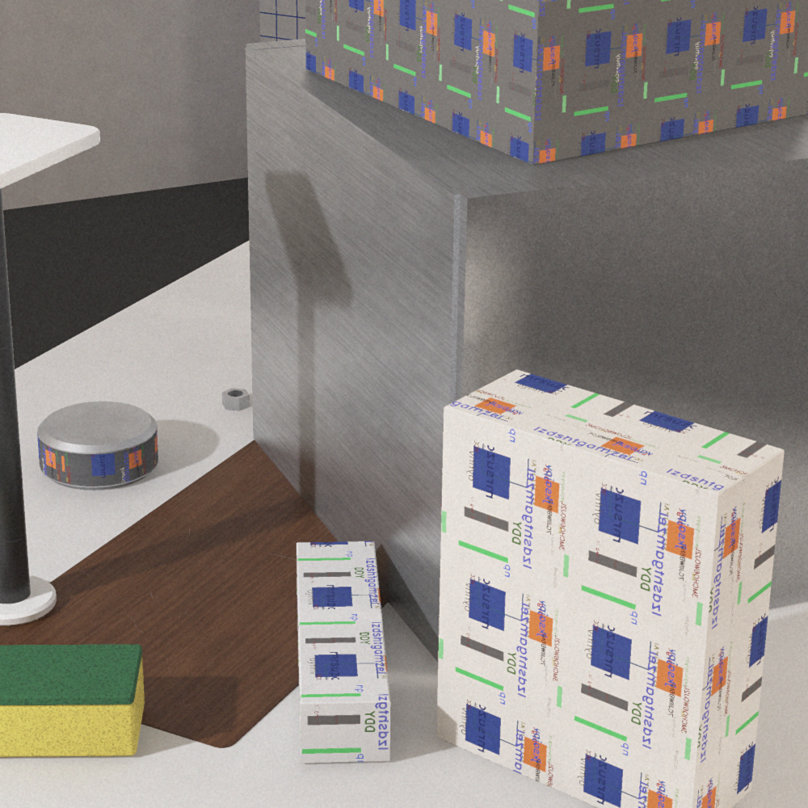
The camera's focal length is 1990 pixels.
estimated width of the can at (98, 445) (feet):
0.3
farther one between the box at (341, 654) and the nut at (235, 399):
nut
